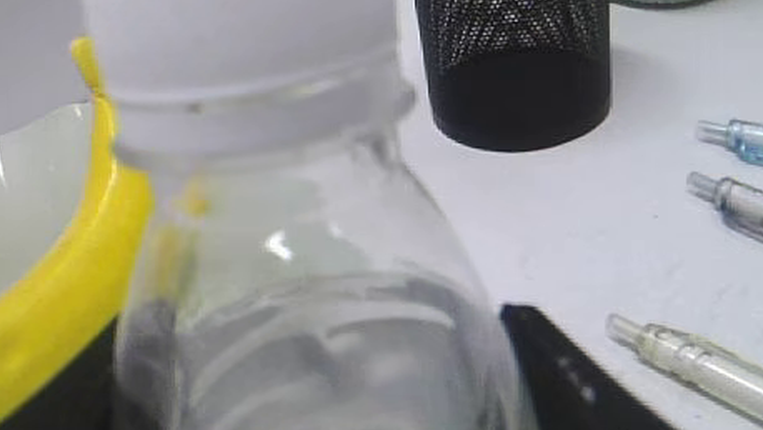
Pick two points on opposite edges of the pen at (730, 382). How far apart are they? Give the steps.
Real size: about 1.2 cm
Edge pixels: (721, 401), (742, 361)
Size in the image = sqrt((742 - 721)^2 + (401 - 361)^2) = 45 px
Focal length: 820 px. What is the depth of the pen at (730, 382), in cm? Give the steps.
Depth = focal length * real size / size in the image = 820 * 1.2 / 45 = 21.9 cm
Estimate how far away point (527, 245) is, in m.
0.29
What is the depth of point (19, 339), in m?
0.25
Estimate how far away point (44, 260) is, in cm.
27.8
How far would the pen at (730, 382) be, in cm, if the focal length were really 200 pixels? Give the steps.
Depth = focal length * real size / size in the image = 200 * 1.2 / 45 = 5.3 cm
